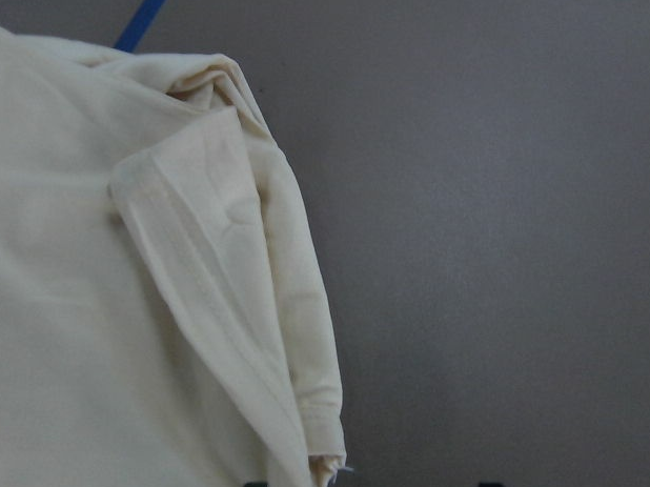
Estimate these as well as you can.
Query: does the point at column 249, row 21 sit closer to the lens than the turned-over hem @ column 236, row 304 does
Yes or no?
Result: no
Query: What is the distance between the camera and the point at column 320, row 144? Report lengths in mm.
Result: That's 245 mm.
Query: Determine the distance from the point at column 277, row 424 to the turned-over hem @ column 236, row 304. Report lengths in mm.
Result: Straight line: 47 mm.
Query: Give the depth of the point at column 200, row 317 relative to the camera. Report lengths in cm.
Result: About 18.4 cm from the camera.
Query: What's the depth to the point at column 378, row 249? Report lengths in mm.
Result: About 228 mm.
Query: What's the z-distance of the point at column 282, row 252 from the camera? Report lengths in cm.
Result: It's about 20.9 cm away.
